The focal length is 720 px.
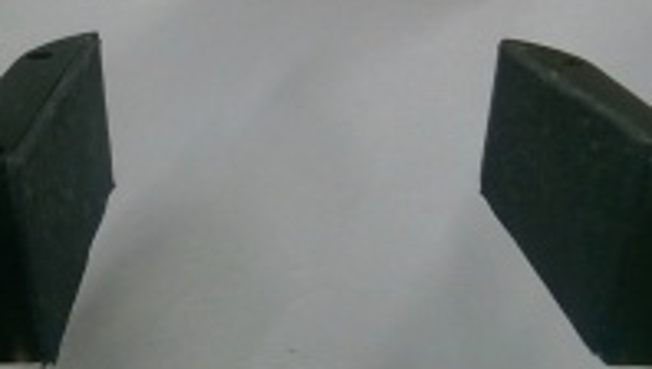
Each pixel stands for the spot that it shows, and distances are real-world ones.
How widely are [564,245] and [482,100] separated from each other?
75 millimetres

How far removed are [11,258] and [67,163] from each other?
1.5 centimetres

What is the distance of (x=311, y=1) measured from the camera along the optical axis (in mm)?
160

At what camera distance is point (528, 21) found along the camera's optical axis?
0.173 meters

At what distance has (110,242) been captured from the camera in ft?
0.416

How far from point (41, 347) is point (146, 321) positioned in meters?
0.049

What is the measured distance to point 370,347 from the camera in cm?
13.1

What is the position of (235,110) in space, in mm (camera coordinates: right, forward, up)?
(-19, 144, 15)

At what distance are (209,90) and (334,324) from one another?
0.172 ft

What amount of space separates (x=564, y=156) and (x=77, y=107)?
0.193ft

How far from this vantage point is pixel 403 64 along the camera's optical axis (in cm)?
15.9

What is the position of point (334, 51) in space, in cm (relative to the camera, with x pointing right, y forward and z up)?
(0.2, 15.6, 2.9)

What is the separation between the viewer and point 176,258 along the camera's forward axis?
12.8 centimetres

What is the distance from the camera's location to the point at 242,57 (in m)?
0.150

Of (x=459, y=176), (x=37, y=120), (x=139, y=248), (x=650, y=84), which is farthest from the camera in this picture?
(x=650, y=84)

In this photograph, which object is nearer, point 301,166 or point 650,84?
point 301,166

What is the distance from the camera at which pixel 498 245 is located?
0.477 ft

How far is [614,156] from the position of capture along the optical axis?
79 millimetres

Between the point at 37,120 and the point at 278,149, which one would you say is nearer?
the point at 37,120

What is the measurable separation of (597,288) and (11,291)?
6.3 centimetres

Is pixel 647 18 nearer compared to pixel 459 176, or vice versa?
pixel 459 176

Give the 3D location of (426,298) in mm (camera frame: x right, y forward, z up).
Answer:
(18, 137, -21)

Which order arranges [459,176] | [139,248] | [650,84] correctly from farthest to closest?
1. [650,84]
2. [459,176]
3. [139,248]
